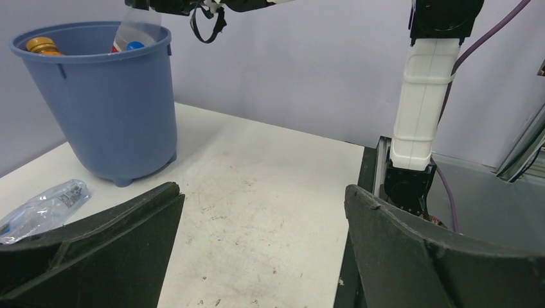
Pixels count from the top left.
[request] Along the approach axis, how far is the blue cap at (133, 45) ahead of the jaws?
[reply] Roughly 344 mm ahead of the tips.
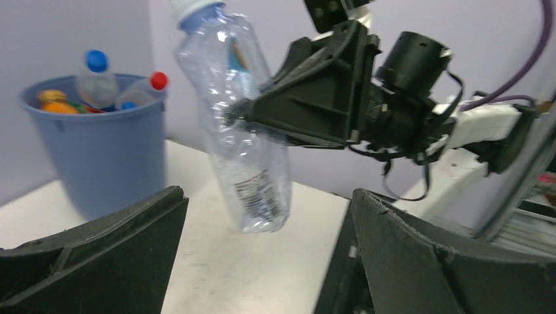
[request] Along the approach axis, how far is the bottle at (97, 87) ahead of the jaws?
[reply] Roughly 299 mm ahead of the tips.
